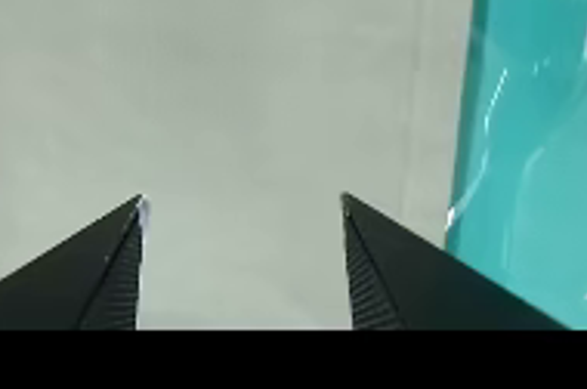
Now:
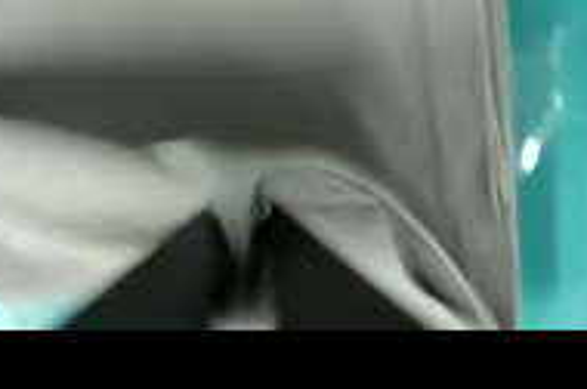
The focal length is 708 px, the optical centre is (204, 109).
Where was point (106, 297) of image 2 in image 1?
on the gripper
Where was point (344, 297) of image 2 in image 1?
on the gripper
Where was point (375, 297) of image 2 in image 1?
on the gripper
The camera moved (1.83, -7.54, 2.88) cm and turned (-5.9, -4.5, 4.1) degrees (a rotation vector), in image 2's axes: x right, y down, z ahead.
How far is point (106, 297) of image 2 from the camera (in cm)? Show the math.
Same point in image 1: it moves with the camera, so can't triangulate
Estimated depth ≈ 11.2 cm
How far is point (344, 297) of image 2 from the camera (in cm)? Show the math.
Same point in image 1: it moves with the camera, so can't triangulate
Estimated depth ≈ 11.5 cm
